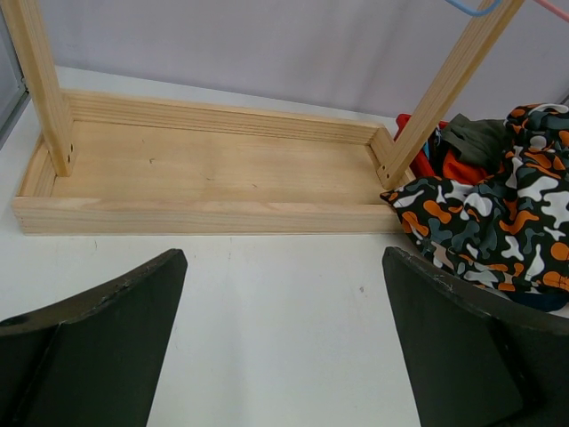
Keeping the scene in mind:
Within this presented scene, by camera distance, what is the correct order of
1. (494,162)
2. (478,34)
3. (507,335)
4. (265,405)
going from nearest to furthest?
(507,335), (265,405), (478,34), (494,162)

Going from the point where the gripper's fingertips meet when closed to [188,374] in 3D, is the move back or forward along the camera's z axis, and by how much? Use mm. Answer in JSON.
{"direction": "forward", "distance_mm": 207}

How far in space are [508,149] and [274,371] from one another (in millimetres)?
515

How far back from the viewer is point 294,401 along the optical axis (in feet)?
1.201

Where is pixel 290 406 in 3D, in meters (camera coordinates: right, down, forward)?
(0.002, 0.205, 0.361)

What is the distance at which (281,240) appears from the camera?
0.499 m

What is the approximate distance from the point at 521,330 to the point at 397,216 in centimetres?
48.3

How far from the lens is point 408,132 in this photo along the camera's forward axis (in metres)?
0.572

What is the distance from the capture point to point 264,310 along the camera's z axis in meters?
0.422

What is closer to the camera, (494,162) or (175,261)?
(175,261)

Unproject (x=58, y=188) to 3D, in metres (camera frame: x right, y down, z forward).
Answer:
(-0.301, -0.031, 0.451)

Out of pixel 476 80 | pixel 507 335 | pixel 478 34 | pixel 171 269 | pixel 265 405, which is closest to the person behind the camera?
pixel 507 335

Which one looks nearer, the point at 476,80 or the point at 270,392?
the point at 270,392

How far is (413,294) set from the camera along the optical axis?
11.6 cm

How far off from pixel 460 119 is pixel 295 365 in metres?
0.587

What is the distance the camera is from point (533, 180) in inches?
18.44

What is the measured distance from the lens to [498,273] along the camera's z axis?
1.557 ft

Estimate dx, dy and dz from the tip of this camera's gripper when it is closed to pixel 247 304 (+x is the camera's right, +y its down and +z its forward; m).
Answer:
(-0.048, 0.095, 0.272)

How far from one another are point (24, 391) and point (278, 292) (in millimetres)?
390

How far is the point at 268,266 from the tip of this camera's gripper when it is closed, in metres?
0.321

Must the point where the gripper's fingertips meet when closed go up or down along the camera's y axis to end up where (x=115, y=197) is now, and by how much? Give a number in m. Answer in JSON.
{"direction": "up", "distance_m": 0.038}

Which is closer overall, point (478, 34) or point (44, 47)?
point (44, 47)

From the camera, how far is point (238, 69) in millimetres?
696

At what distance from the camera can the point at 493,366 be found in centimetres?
7.1

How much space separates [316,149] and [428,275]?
55.9cm

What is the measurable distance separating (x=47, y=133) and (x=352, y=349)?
0.448 m

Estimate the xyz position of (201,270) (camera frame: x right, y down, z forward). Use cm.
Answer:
(-10.9, 7.3, 43.5)
